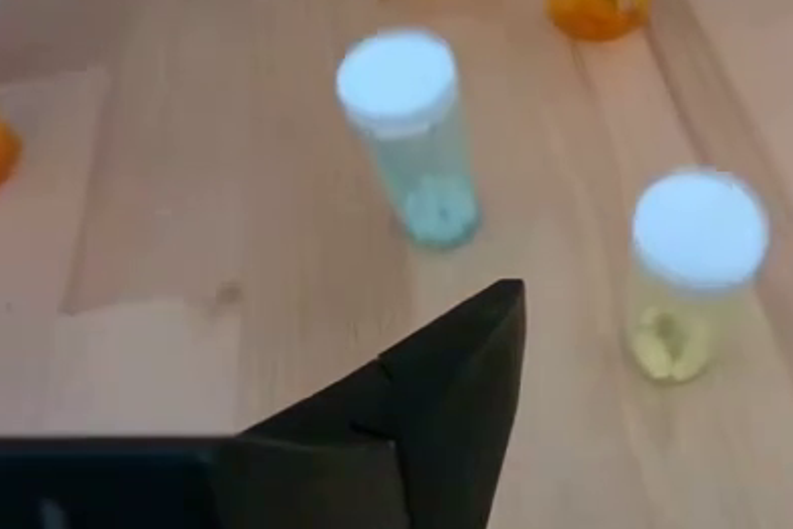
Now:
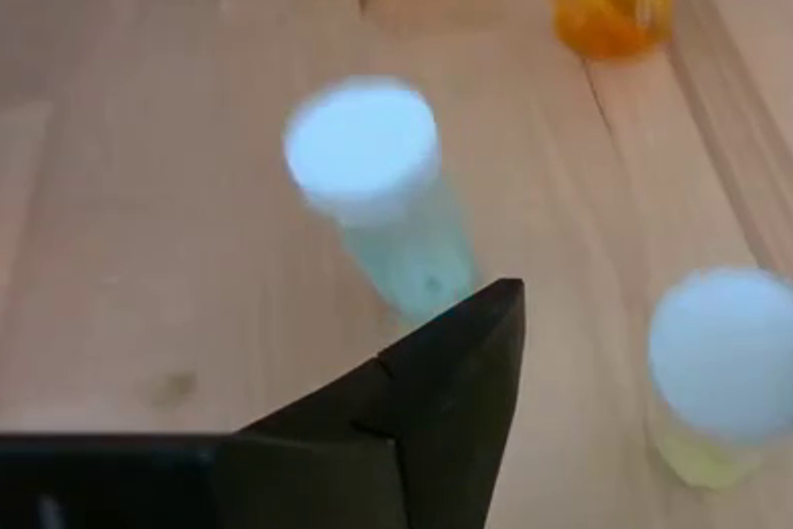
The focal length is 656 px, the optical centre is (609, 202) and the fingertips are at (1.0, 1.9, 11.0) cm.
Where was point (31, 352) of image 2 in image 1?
[104, 265]
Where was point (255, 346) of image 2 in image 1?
[292, 264]
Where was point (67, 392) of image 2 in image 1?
[135, 298]
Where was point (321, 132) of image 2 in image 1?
[365, 67]
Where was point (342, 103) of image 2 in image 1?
[379, 46]
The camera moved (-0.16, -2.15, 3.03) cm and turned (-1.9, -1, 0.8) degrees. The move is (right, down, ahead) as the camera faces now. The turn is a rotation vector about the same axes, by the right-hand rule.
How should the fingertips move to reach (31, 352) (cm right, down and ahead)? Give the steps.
In image 1: (104, 265)
Lens distortion: small
With the camera's turn undone = (104, 265) rotated by (1.9, 1, -0.8) degrees = (124, 249)
Shift in y = 249 - 352 = -103 px
Pixels from centre = 249 - 202 = 47 px
Depth = (focal length * move down - pixels from centre * move ahead) / shift = (656 * (-2.15) - 47 * 3.03) / (-103) = (-1410.4 - 142.41) / (-103) = -1552.81 / (-103) = 15.1 cm
Right of the camera: about -13.5 cm
Down from the camera: about 3.5 cm
Offset = (right, down, depth) - fingertips = (-13.5, 3.5, 15.1) - (1.0, 1.9, 11.0) = (-14.5, 1.6, 4.1) cm
Would closing now pinch that exact spot? no
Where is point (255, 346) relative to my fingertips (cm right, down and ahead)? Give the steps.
In image 1: (292, 264)
Lens distortion: small
With the camera's turn undone = (292, 264) rotated by (1.9, 1, -0.8) degrees = (308, 246)
Shift in y = 246 - 346 = -100 px
Pixels from centre = 246 - 202 = 44 px
Depth = (focal length * move down - pixels from centre * move ahead) / shift = (656 * (-2.15) - 44 * 3.03) / (-100) = (-1410.4 - 133.32) / (-100) = -1543.72 / (-100) = 15.4 cm
Right of the camera = (x - centre x) * depth / focal length = (255 - 609) * 15.4 / 656 = -8.3 cm
Down from the camera = (y - centre y) * depth / focal length = (346 - 202) * 15.4 / 656 = 3.4 cm
Offset = (right, down, depth) - fingertips = (-8.3, 3.4, 15.4) - (1.0, 1.9, 11.0) = (-9.3, 1.5, 4.4) cm
Would closing now pinch that exact spot? no
